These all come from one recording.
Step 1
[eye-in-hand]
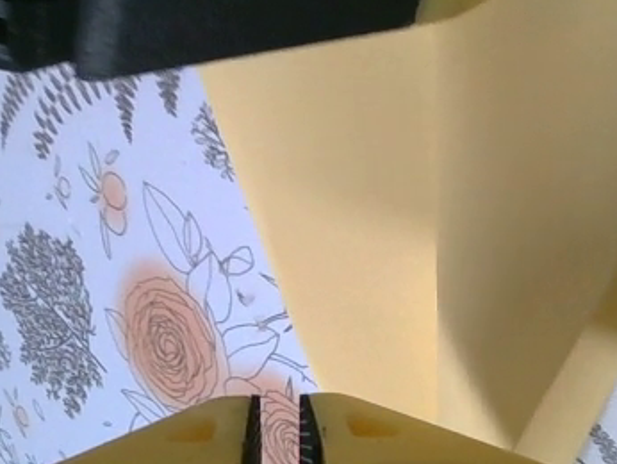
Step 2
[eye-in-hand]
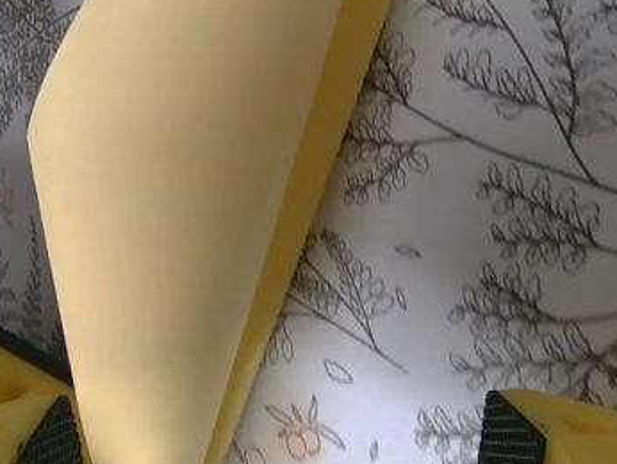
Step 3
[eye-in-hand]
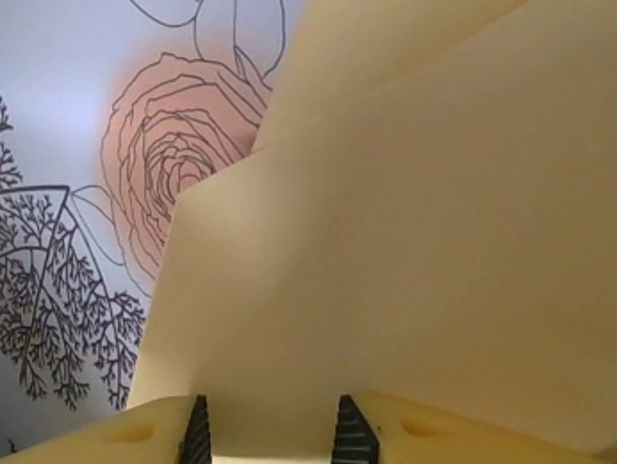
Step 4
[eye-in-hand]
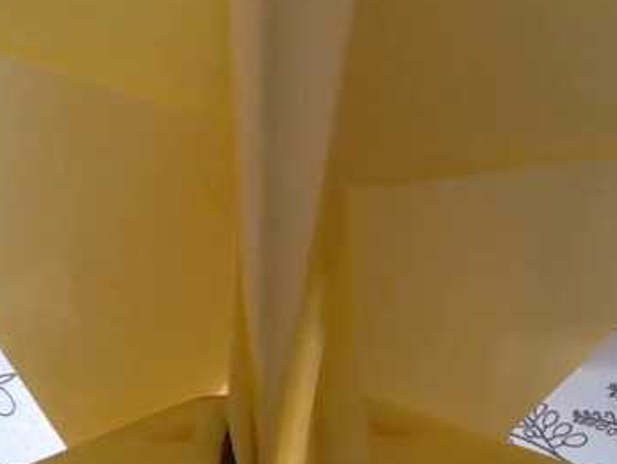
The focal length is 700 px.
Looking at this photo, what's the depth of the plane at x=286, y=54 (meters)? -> 0.079
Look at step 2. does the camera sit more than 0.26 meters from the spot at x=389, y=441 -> No.
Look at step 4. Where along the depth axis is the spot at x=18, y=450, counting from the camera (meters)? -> 0.117
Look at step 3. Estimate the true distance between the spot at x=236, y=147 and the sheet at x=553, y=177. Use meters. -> 0.044
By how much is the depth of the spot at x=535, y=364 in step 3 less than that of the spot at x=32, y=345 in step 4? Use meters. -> 0.022
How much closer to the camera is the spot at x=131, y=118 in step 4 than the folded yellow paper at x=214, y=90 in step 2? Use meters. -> 0.024
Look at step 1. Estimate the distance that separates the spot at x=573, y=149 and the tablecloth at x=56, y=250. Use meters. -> 0.160
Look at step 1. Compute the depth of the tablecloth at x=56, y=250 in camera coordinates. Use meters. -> 0.213
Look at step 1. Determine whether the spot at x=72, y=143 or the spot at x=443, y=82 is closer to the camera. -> spot at x=443, y=82
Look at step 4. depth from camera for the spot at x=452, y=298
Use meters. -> 0.090
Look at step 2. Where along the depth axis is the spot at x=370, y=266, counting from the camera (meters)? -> 0.124
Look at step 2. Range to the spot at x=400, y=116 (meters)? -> 0.117
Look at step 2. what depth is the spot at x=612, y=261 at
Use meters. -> 0.097
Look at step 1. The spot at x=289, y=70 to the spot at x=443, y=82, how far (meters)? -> 0.034
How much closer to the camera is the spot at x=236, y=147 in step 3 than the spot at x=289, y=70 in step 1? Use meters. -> 0.043
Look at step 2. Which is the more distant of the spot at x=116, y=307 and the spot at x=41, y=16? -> spot at x=41, y=16
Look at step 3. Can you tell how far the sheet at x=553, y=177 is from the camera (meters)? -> 0.069
